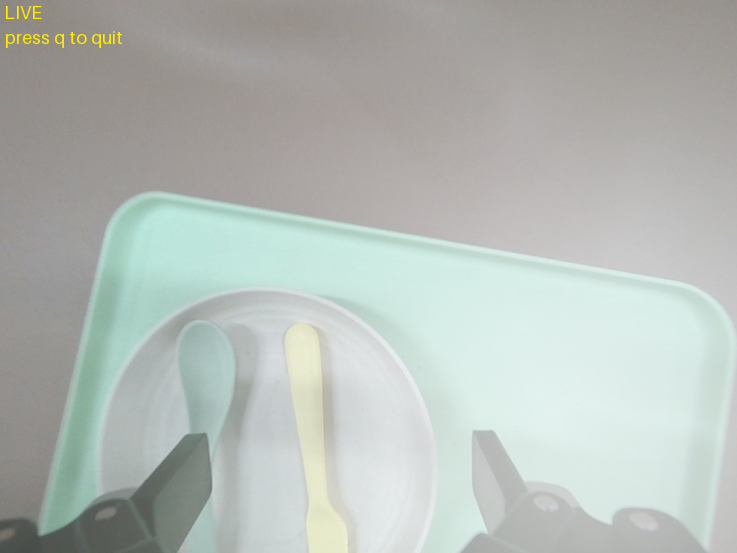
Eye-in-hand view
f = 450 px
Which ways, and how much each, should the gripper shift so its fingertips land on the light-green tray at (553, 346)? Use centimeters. Right by 11.8 cm, up by 0.9 cm, forward by 9.5 cm.
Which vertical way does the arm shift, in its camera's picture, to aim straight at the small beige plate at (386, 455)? Down.
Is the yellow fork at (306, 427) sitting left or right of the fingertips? Left.
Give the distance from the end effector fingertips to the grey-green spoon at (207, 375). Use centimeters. About 12.8 cm.
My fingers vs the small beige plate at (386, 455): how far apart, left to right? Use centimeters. Right by 2.1 cm.
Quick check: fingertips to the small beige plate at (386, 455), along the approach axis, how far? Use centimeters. About 9.3 cm.
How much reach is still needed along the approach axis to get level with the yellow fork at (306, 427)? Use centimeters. About 9.4 cm.
